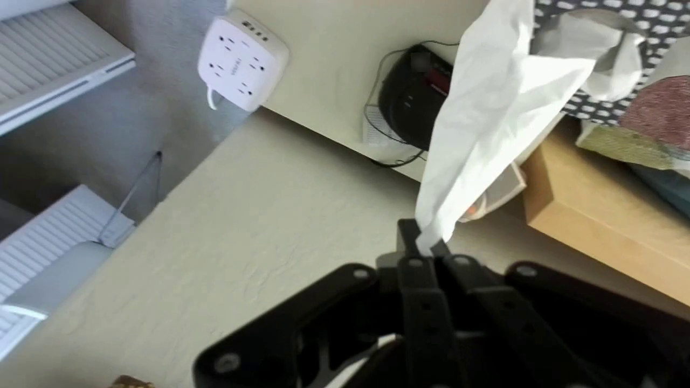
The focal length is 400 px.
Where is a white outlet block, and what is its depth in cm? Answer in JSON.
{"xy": [243, 58], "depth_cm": 53.0}
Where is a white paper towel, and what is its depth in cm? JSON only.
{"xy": [513, 87], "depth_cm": 13.8}
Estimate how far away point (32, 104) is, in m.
1.112
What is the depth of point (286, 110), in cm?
61.2
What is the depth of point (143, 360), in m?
0.386
